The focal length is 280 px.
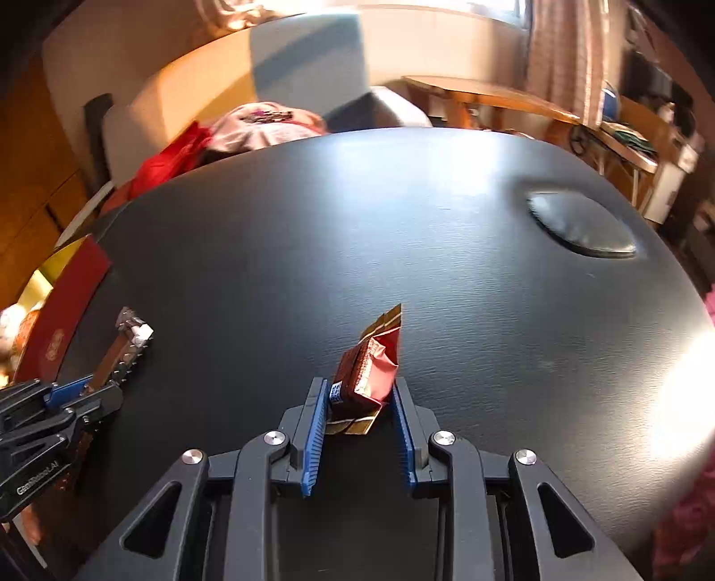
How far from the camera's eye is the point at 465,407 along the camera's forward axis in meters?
0.122

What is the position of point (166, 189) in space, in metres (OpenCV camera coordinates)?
(-0.336, -0.218, 0.361)

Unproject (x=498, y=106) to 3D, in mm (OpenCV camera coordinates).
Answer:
(403, -590, 537)

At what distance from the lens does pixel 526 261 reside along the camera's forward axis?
0.177m

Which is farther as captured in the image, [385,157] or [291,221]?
[385,157]

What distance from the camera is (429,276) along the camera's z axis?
17.5 centimetres

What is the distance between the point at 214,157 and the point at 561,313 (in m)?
0.676

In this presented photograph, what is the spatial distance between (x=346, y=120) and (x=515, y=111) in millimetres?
904

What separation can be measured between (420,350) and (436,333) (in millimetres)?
14

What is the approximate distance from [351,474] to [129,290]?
26.6cm

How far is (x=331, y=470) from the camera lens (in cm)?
11.2

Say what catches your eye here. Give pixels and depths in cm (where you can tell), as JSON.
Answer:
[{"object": "strip", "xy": [125, 344], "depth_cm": 14.1}, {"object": "box", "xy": [63, 309]}, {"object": "oval cushion insert", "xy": [581, 224], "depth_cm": 20.3}]

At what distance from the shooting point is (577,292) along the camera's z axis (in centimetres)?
15.5

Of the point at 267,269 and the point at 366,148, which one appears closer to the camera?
the point at 267,269

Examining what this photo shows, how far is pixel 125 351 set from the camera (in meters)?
0.141

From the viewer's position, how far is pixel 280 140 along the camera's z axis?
46.1cm

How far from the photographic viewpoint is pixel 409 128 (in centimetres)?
36.5

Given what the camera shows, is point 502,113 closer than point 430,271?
No
